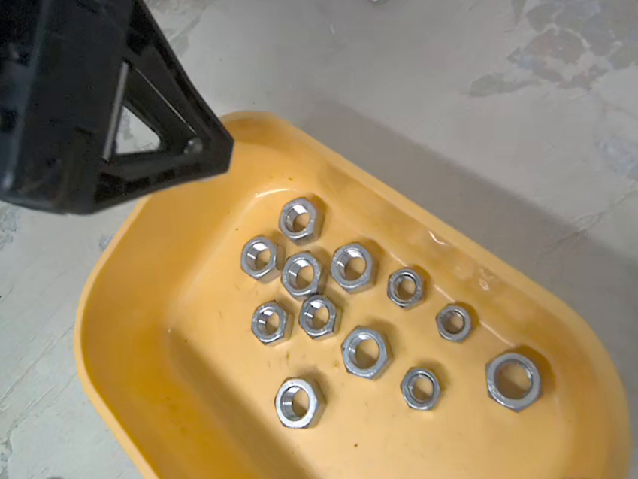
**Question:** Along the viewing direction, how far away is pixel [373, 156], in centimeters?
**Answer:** 31.2 cm

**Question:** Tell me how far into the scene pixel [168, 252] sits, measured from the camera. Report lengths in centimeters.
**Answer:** 30.7 cm

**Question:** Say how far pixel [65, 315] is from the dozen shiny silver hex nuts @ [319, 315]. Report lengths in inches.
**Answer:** 7.8 in

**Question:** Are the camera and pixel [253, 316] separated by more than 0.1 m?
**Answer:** yes

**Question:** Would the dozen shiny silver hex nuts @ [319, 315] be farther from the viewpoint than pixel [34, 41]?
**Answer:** yes

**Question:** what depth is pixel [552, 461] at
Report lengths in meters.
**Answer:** 0.233 m

